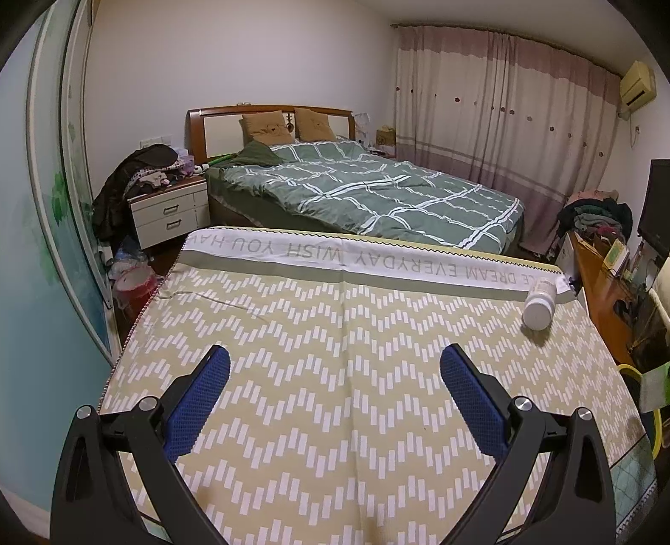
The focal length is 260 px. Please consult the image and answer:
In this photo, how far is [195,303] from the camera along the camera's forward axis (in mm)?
247

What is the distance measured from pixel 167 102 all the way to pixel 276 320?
2.184 metres

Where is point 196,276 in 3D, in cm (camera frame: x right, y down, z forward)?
(-16.8, 0.5, 28.5)

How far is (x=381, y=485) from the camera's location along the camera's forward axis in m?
0.124

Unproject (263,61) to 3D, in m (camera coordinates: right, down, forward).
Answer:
(-0.641, -1.935, 1.749)

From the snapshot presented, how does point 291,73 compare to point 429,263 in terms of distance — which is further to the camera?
point 291,73

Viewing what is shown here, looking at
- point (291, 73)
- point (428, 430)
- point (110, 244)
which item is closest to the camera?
point (428, 430)

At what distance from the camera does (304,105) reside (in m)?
2.282

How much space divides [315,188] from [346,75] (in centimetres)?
224.6

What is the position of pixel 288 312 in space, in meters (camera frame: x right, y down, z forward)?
(-0.047, 0.039, 0.255)

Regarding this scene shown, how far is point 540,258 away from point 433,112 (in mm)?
2132

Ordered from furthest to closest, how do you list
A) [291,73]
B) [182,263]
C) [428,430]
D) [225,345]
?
[291,73]
[182,263]
[225,345]
[428,430]

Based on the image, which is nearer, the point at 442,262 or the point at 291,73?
the point at 442,262

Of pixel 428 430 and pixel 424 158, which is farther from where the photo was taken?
pixel 424 158

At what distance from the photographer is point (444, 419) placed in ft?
0.546

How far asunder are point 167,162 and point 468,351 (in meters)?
1.950

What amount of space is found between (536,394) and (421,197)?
50.24 inches

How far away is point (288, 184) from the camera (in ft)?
3.993

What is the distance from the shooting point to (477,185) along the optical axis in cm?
187.9

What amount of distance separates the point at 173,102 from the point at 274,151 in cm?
97.8

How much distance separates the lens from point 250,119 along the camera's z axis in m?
1.854

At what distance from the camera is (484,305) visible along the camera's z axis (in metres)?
0.293

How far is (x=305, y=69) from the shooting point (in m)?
2.057
